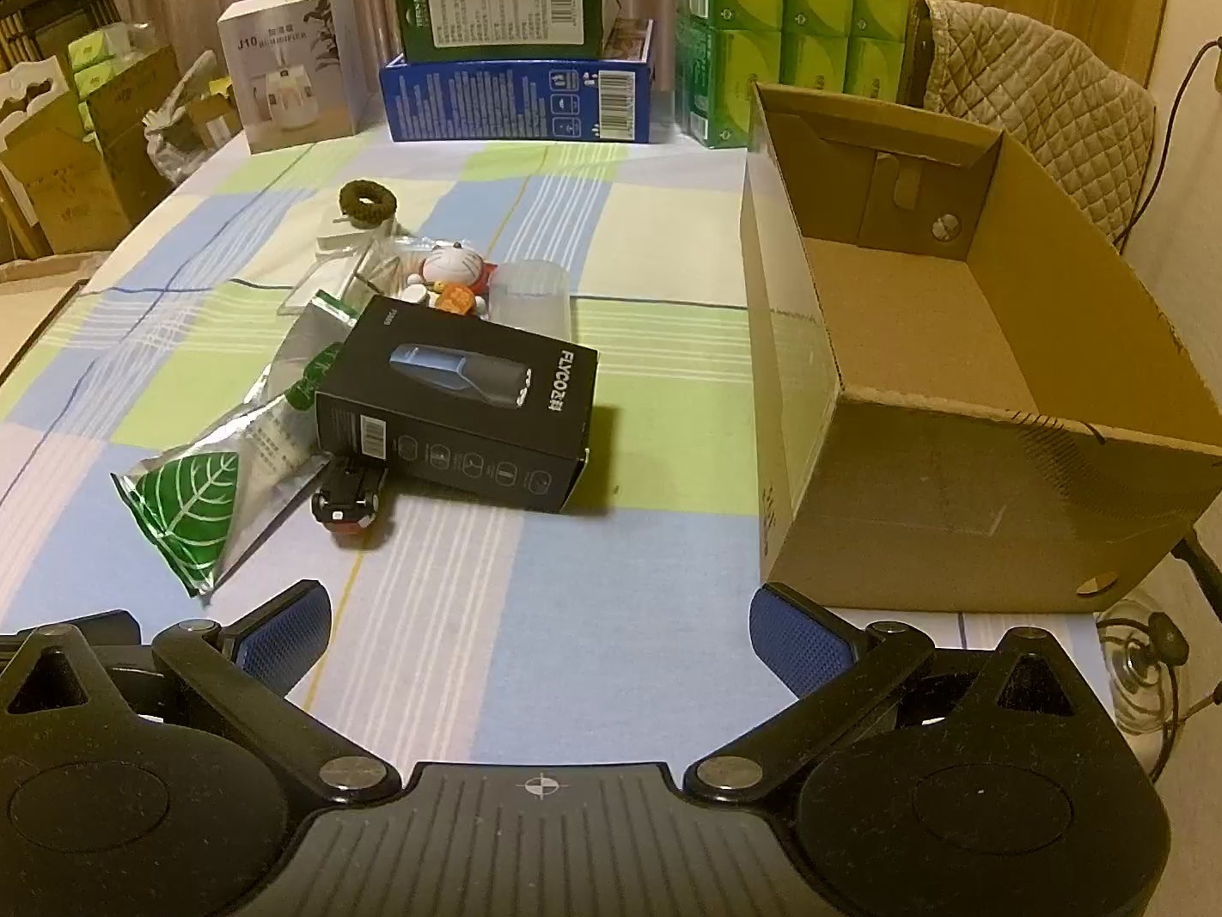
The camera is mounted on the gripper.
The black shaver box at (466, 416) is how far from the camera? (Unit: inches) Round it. The depth is 11 inches.
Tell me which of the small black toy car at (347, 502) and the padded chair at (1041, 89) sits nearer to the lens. That would be the small black toy car.
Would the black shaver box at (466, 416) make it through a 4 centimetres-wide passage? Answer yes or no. no
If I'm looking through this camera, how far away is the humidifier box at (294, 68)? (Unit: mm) Looks like 589 millimetres.
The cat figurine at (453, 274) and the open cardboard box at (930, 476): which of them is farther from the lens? The cat figurine, by depth.
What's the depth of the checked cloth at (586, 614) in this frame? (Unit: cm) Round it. The checked cloth at (586, 614) sits about 28 centimetres away.
